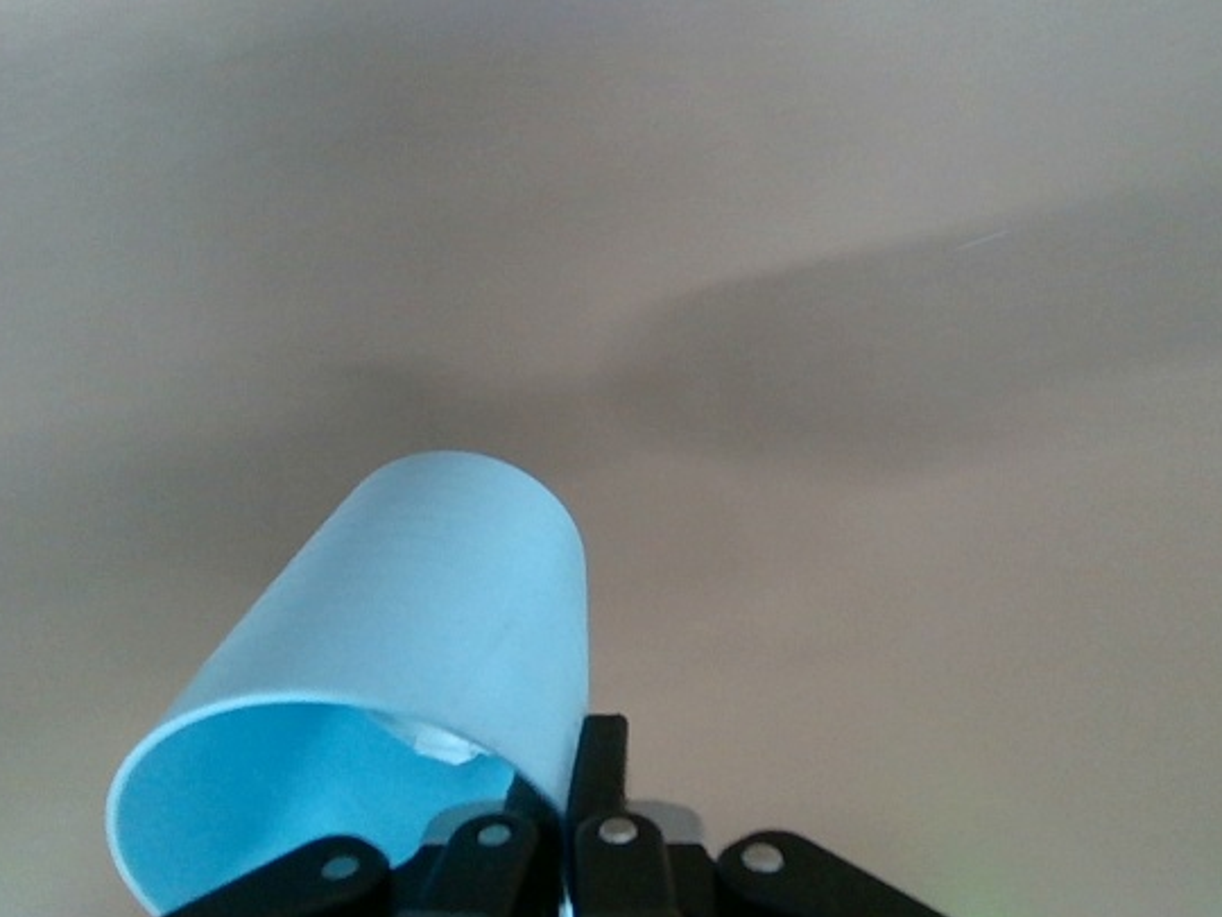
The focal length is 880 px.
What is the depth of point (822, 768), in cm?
36.8
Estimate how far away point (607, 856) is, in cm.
11.1
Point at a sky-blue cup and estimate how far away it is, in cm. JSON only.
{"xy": [408, 671], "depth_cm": 12.9}
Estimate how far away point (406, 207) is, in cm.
24.6
